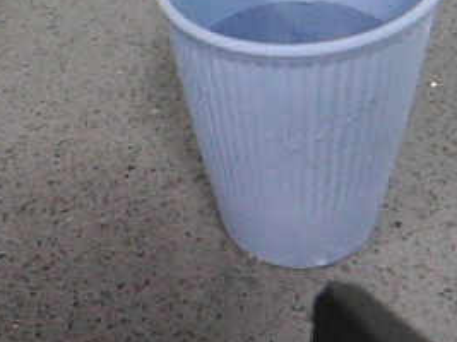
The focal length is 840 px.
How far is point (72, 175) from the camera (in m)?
0.345
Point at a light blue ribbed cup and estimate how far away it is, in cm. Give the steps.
Position in the image: (300, 112)
Endpoints: (171, 38), (409, 108)
Size in pixels = sqrt((409 - 171)^2 + (108 - 38)^2) = 248 px
Physical size: about 7.3 cm
Distance = focal length * physical size / size in pixels = 840 * 7.3 / 248 = 24.7 cm
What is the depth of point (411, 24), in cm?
21.5
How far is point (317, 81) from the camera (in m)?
0.220
